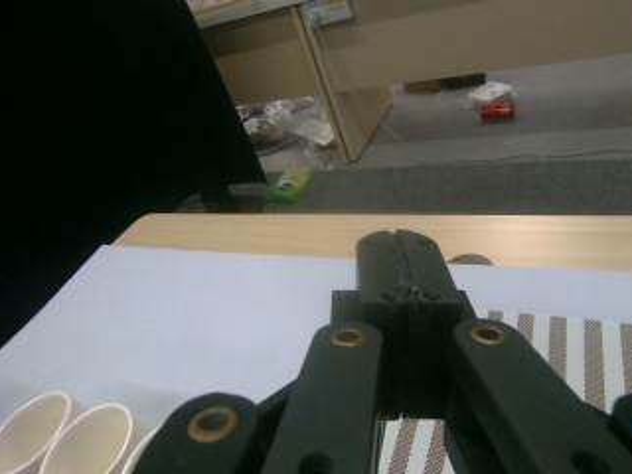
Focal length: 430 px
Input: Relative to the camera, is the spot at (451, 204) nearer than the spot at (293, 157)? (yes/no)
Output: Yes
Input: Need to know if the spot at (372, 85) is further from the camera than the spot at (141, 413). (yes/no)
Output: Yes
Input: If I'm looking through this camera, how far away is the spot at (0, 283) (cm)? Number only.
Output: 119.3
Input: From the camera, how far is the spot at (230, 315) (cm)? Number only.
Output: 43.9
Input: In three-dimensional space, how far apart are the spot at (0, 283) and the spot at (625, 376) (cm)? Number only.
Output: 138.3
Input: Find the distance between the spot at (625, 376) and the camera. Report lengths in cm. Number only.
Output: 25.8
